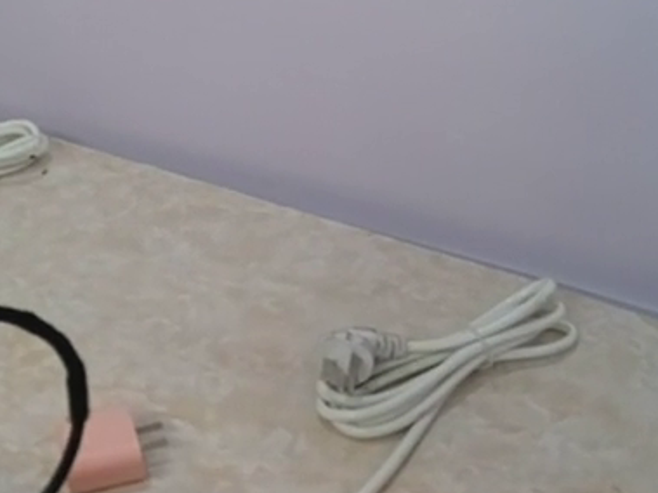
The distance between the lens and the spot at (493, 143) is 588 millimeters.
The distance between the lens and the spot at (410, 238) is 663 millimeters.
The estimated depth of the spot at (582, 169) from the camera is 570 millimeters.
